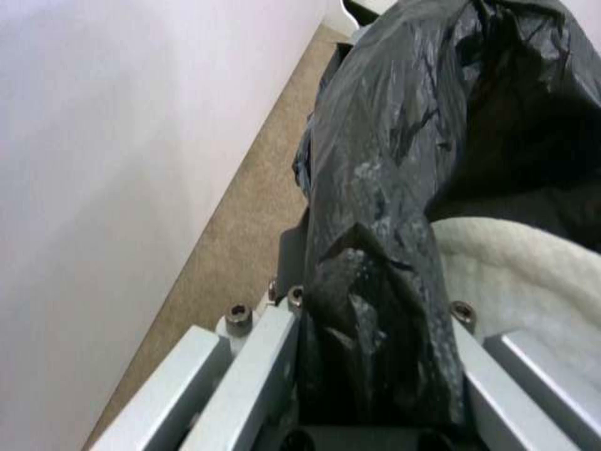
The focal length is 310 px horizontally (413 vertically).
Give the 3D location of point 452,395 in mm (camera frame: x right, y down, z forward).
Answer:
(37, 31, 73)

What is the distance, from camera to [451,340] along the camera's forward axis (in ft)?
0.251

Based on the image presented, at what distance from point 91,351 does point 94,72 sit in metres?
0.190

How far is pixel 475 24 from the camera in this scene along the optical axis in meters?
0.137

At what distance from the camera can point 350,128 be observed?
9.7 cm

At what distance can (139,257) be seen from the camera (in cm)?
31.8

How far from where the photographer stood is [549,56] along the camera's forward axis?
149 millimetres

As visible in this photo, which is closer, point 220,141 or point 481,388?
point 481,388

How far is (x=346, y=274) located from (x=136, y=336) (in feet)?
1.160

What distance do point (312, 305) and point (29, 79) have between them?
0.596 ft

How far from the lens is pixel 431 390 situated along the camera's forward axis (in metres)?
0.075

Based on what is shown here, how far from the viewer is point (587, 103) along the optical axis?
15.0cm

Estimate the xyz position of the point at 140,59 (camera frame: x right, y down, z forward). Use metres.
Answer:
(-0.127, -0.098, 0.239)

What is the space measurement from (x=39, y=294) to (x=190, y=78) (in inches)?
7.84

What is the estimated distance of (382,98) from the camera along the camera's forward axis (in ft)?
0.326

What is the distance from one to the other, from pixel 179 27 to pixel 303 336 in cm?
26.8

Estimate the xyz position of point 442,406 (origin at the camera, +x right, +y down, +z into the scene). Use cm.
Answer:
(3.4, 3.3, 7.3)

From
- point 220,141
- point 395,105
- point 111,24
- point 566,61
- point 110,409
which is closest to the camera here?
point 395,105

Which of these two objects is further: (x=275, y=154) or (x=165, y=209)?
(x=275, y=154)

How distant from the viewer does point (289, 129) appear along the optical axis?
702 millimetres

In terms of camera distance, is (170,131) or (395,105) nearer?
(395,105)

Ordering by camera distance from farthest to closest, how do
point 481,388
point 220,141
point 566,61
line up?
point 220,141 > point 566,61 > point 481,388

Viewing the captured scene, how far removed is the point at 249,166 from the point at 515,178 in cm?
49.4
